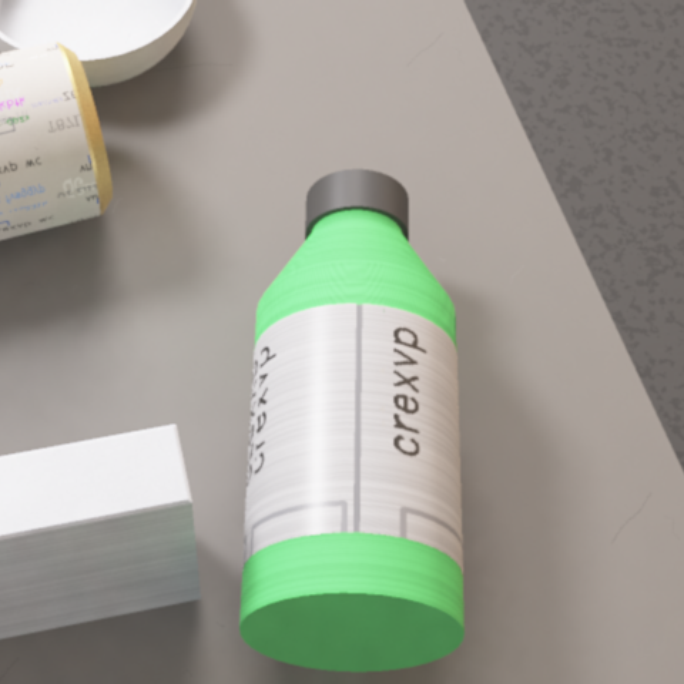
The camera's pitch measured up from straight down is 31 deg.
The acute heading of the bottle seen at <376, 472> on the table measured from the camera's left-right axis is 89 deg.
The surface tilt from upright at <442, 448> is 38 deg.
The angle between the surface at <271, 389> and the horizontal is 54 deg.
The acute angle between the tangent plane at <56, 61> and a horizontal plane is 10 deg.
